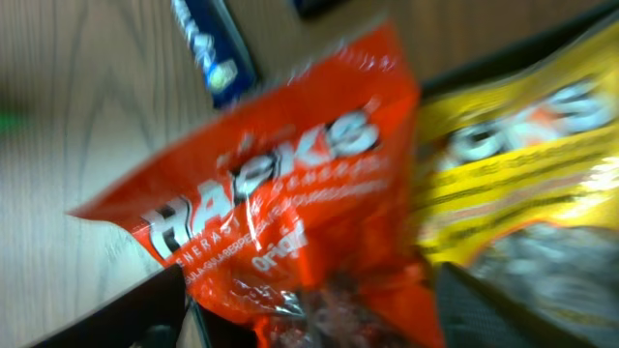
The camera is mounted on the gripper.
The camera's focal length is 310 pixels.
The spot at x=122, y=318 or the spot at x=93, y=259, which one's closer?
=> Closer: the spot at x=122, y=318
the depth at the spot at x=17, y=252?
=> 0.24 m, roughly.
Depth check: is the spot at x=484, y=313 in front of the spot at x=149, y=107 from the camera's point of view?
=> Yes.
